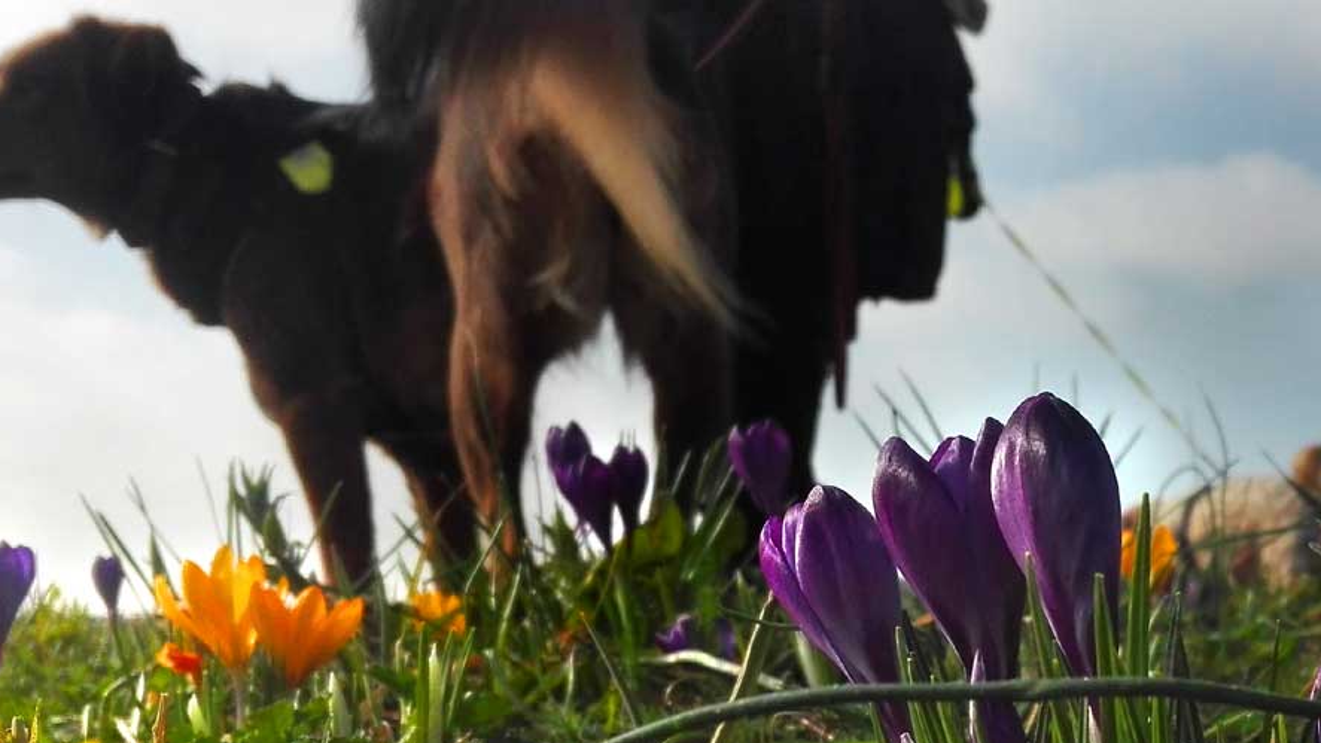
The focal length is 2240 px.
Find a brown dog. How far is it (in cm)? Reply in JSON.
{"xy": [244, 246], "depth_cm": 230.8}
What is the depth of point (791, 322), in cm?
208.7
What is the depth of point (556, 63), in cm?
162.8
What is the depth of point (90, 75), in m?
2.22
